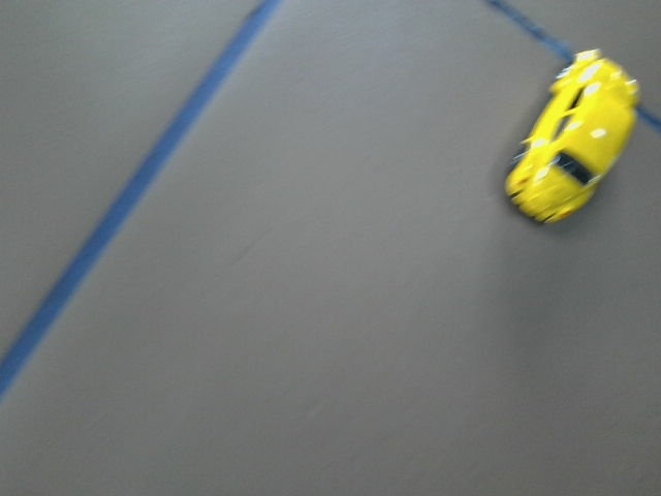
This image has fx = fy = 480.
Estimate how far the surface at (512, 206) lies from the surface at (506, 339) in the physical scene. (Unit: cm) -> That's roughly 8.0 cm.
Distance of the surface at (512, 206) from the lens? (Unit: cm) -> The surface at (512, 206) sits about 29.3 cm away.
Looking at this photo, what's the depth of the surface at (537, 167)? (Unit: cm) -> 28.1 cm, roughly.
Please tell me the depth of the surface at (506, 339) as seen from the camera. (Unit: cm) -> Somewhere near 27.7 cm.
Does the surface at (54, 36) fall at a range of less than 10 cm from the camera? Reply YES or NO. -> NO
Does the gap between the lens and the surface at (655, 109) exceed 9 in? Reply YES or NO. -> YES
